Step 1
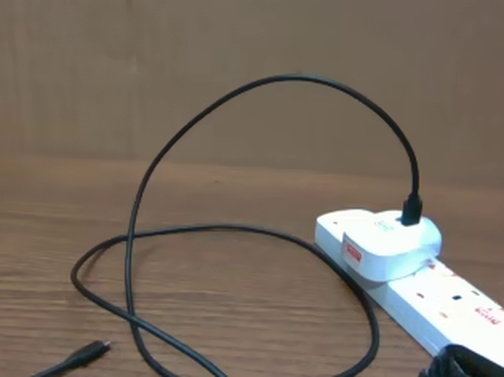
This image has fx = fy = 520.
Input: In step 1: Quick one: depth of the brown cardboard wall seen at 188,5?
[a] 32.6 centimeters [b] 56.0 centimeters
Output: [b] 56.0 centimeters
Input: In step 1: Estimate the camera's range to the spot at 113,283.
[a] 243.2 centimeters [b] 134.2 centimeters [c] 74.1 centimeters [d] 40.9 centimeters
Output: [d] 40.9 centimeters
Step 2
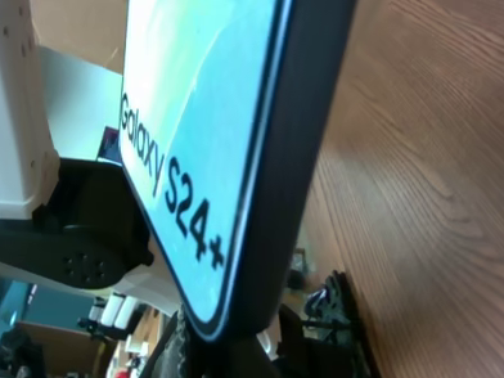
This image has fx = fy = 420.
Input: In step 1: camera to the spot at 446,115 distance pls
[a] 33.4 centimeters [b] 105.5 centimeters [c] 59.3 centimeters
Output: [c] 59.3 centimeters
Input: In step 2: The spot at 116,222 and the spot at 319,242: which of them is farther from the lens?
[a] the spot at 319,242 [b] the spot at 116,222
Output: [a] the spot at 319,242
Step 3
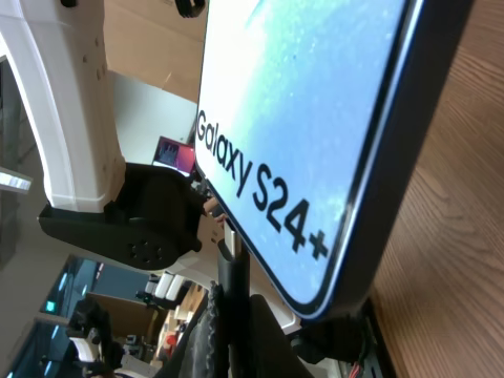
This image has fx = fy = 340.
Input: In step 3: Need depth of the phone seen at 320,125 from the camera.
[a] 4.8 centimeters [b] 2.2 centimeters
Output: [a] 4.8 centimeters
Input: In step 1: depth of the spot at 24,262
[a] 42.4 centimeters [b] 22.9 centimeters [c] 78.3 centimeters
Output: [a] 42.4 centimeters
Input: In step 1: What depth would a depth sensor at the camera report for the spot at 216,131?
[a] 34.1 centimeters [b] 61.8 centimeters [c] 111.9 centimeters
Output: [b] 61.8 centimeters
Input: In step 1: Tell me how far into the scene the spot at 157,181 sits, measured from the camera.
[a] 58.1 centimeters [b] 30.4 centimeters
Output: [a] 58.1 centimeters
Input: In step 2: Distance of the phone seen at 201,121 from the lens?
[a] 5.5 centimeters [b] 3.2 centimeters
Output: [a] 5.5 centimeters
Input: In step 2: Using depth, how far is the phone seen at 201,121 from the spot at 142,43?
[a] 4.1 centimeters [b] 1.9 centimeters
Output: [a] 4.1 centimeters
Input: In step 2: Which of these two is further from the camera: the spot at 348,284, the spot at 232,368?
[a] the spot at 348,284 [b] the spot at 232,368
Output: [a] the spot at 348,284
